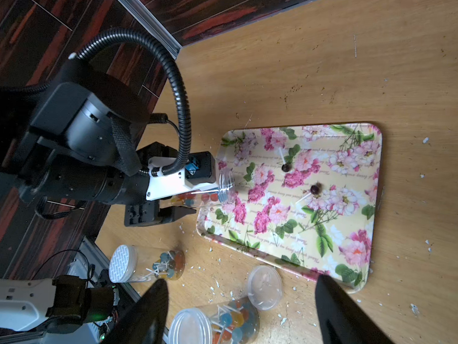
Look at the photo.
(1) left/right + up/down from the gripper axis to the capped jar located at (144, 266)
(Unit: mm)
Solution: left 162; down 203
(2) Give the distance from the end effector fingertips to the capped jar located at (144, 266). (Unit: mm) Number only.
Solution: 317
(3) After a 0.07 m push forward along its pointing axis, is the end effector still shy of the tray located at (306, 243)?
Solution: yes
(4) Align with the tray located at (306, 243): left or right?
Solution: right
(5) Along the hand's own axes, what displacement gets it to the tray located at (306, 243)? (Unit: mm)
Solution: right 95; down 129; forward 157
